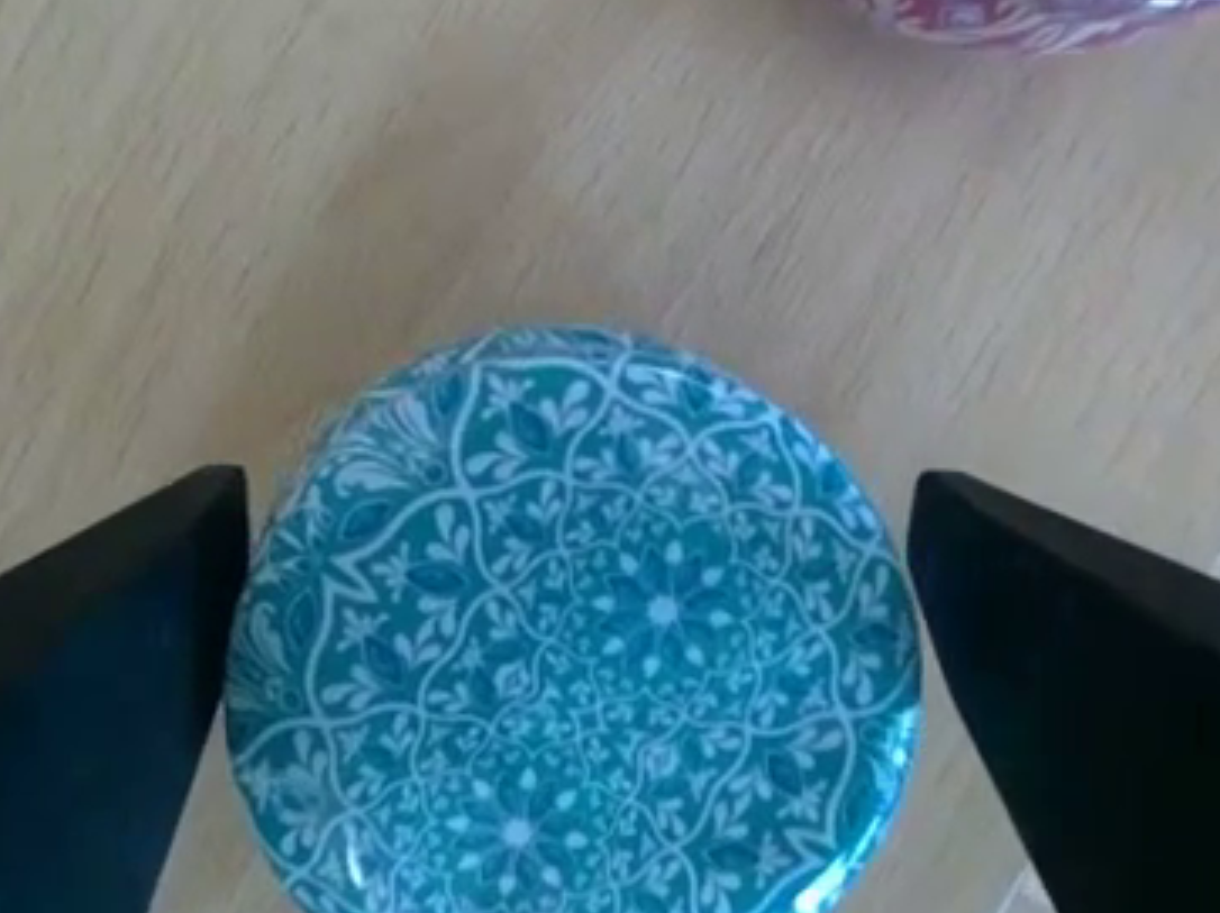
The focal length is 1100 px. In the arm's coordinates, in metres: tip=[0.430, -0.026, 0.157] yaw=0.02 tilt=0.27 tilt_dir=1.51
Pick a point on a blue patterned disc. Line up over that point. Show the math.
Blue patterned disc: at (574, 685)
Where the gripper would land: (598, 518)
Offset right in the image ≈ -0.004 m
Offset up in the image ≈ -0.009 m
Image right, in the arm's axes = (cos(yaw), sin(yaw)) = (cos(0.02), sin(0.02)) = (1.000, 0.020)
Image up, in the arm's axes = (-sin(yaw), cos(yaw)) = (-0.020, 1.000)
Move = offset right × image right + offset up × image up = -0.004 × (1.000, 0.020) + (-0.009) × (-0.020, 1.000) = (-0.004, -0.009) m
Goal = tip + move = (0.430, -0.026) + (-0.004, -0.009) = (0.426, -0.035) m
Length of the move = √((-0.004)² + (-0.009)²) = 0.010 m
Lined up before the move (within 0.02 m)? 0.010 < 0.02, so yes
